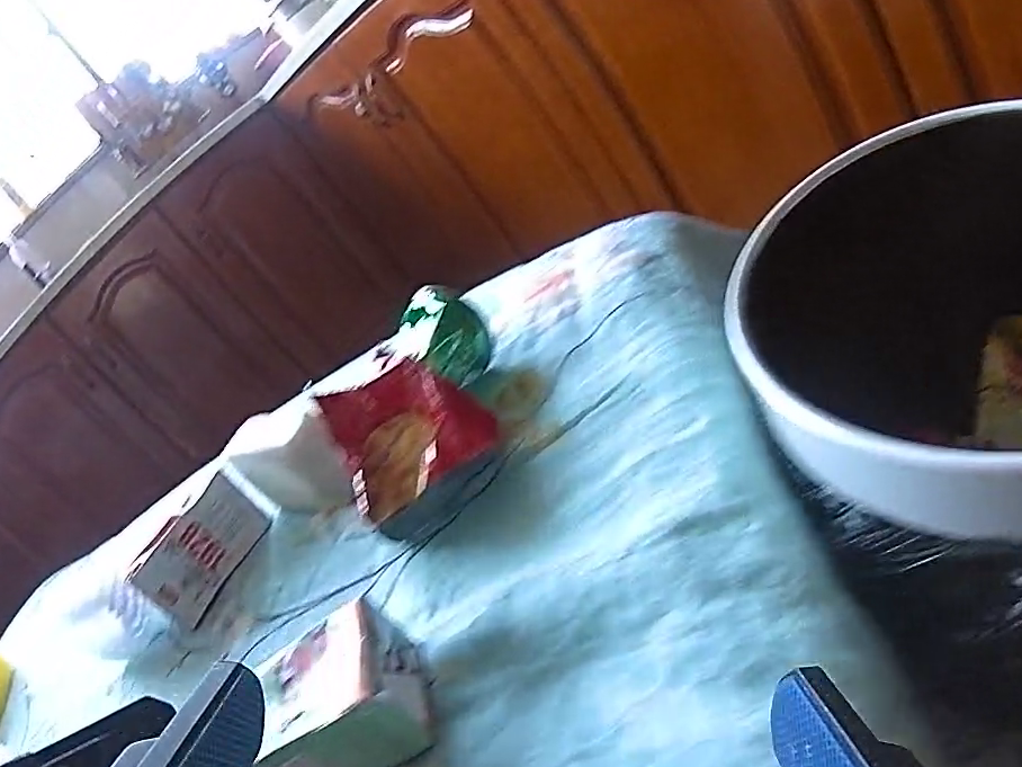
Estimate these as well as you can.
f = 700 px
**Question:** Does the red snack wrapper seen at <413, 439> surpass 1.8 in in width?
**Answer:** yes

